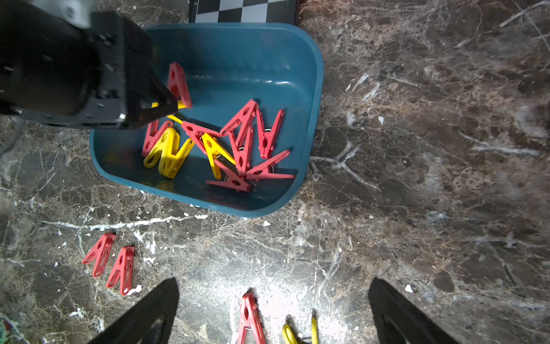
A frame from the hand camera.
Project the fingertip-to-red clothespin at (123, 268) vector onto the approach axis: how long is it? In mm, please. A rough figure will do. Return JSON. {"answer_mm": 110}
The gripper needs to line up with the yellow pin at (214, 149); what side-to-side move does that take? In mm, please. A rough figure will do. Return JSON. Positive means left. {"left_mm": 71}
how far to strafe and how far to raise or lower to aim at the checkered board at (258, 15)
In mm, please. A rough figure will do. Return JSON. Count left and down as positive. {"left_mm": 18, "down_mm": -145}
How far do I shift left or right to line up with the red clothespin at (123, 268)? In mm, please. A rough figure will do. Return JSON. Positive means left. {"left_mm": 194}
